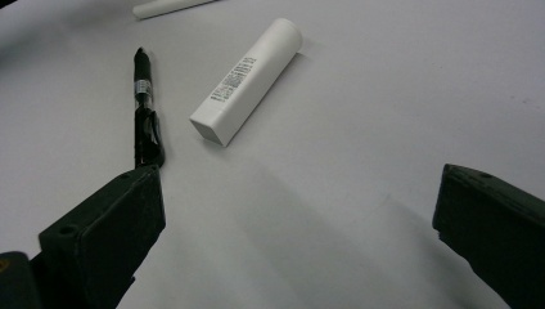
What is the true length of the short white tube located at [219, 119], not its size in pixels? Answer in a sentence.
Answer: Judging from the image, the short white tube located at [219, 119] is about 89 millimetres long.
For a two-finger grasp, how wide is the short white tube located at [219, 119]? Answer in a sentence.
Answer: The short white tube located at [219, 119] is approximately 22 millimetres in width.
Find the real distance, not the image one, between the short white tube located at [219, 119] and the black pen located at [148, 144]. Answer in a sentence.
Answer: As the crow flies, the short white tube located at [219, 119] to the black pen located at [148, 144] is 49 millimetres.
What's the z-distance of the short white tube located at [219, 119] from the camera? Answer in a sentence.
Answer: Looking through the camera, the short white tube located at [219, 119] is about 147 millimetres away.
